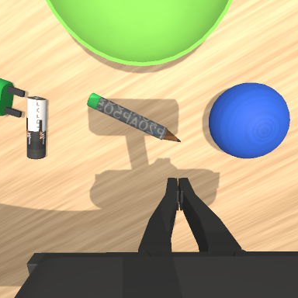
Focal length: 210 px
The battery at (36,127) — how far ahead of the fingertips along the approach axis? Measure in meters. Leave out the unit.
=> 0.088
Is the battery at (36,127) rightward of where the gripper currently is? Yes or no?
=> no
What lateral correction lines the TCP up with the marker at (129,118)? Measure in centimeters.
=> left: 4.4
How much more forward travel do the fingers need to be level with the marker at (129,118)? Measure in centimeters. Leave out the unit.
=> 9.3
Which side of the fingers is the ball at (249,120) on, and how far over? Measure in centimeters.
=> right: 6.0
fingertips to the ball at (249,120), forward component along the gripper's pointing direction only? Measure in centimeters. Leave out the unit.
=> 4.2
